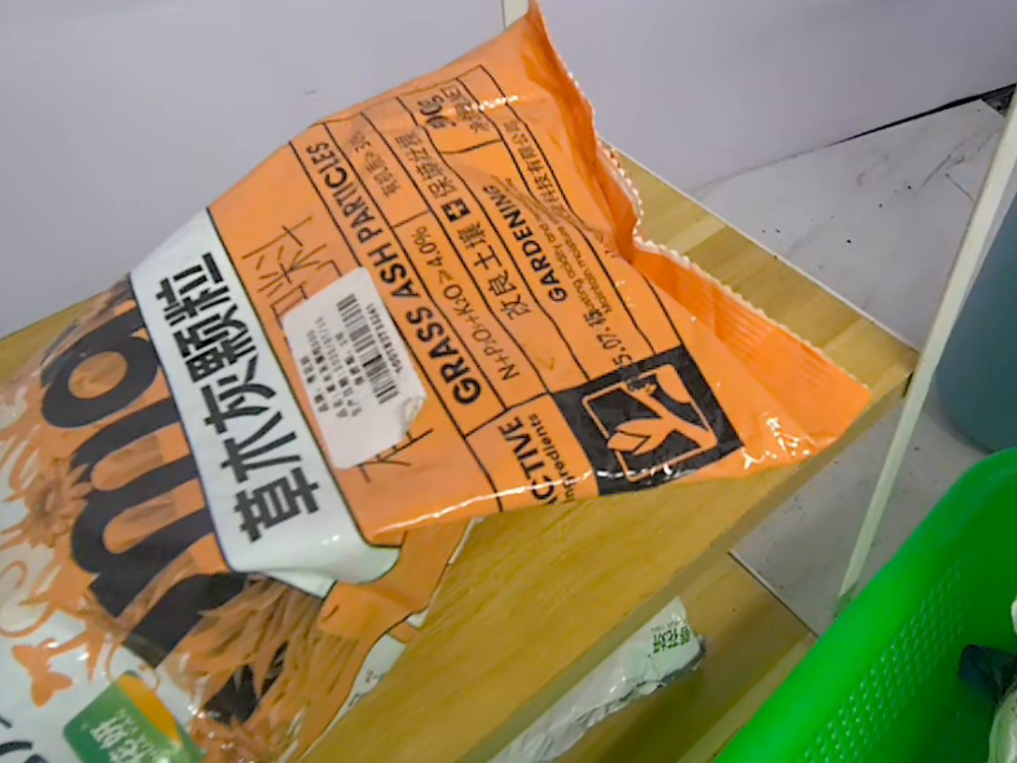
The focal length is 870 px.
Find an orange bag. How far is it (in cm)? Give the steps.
Position in the image: (412, 343)
Edges: (157, 251), (408, 639)
Size in pixels = √((408 - 157)² + (639 - 251)²) = 462 px
Real size ≈ 9.4 cm
Distance from the camera = focal length × real size / size in pixels = 870 × 9.4 / 462 = 17.7 cm
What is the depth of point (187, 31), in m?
0.45
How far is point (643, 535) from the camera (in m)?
0.23
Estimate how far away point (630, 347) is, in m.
0.17
